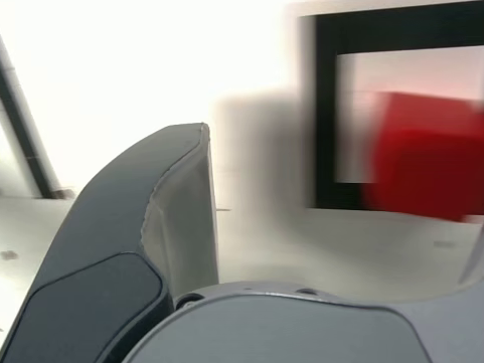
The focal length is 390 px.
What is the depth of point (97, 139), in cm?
24.1
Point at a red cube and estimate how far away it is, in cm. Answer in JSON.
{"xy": [440, 157], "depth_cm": 15.4}
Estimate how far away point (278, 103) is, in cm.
19.9
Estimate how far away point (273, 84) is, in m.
0.20
